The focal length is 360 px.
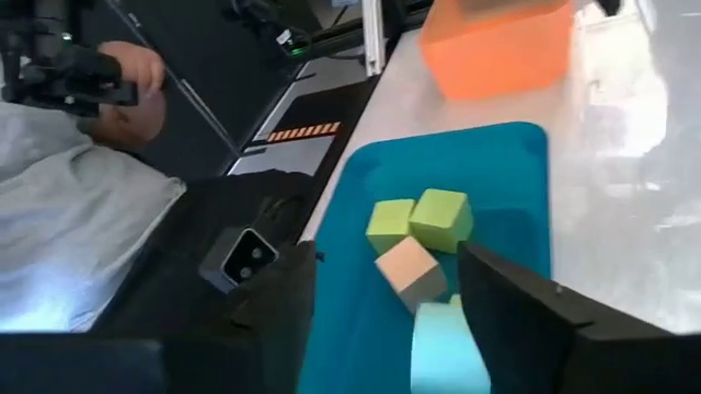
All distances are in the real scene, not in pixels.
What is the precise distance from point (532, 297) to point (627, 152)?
0.766ft

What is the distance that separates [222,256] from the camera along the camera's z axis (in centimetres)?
26.3

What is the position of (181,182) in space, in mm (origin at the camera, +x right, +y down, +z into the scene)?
(-314, -24, 661)

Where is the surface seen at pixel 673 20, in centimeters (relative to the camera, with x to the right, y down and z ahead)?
(27.9, -15.1, 30.4)

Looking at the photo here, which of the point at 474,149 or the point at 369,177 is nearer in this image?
the point at 474,149

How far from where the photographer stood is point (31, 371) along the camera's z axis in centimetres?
3.4

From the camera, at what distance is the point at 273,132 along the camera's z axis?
2.352m

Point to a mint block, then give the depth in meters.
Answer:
(448, 349), 0.148 meters

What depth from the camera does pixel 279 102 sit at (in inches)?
105.74

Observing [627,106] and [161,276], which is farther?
[161,276]

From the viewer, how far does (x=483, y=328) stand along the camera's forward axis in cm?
8.7

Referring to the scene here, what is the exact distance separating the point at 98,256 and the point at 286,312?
0.524 m

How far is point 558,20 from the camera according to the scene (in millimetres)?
267

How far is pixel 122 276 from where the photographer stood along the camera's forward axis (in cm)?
49.5

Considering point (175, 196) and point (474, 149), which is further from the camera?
point (175, 196)

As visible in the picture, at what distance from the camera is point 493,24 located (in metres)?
0.292

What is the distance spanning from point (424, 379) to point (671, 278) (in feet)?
0.464

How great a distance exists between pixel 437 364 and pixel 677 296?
130mm
